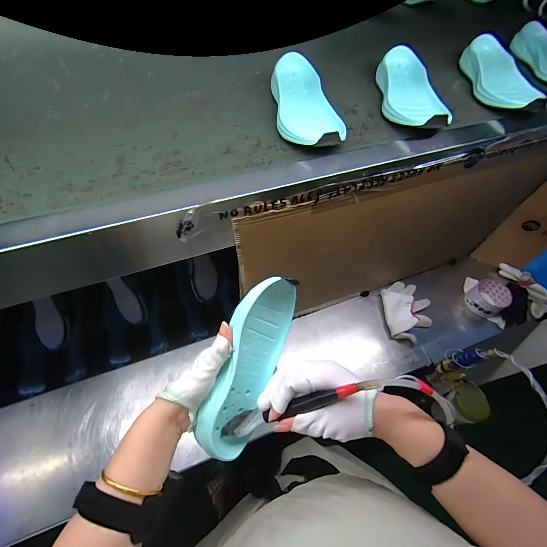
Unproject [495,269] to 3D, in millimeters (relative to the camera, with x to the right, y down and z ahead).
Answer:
(608, -12, 797)

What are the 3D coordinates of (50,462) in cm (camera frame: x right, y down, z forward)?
(-41.7, 35.5, 54.4)

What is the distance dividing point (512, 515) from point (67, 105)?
725mm

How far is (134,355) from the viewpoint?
2.337 ft

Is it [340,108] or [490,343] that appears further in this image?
[490,343]

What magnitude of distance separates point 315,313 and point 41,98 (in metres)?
0.654

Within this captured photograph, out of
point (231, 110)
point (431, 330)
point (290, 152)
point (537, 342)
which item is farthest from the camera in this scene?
point (537, 342)

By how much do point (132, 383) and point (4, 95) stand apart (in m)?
0.548

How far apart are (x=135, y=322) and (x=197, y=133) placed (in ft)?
1.672

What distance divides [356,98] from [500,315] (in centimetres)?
62.3

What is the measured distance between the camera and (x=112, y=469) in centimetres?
27.8

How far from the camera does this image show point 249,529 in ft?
0.945

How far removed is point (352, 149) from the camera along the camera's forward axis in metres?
0.421

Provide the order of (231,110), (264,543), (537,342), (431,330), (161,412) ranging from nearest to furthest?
(264,543) < (161,412) < (231,110) < (431,330) < (537,342)

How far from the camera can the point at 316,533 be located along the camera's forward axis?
24.5cm

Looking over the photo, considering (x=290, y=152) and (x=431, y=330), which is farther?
(x=431, y=330)

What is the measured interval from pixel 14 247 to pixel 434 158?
53.6cm

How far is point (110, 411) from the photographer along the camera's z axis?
58.8cm

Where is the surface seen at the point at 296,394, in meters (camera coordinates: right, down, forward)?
(0.023, 0.125, 0.300)

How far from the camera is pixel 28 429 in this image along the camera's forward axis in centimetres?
56.8

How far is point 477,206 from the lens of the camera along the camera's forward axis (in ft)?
2.162

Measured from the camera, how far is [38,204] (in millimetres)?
337
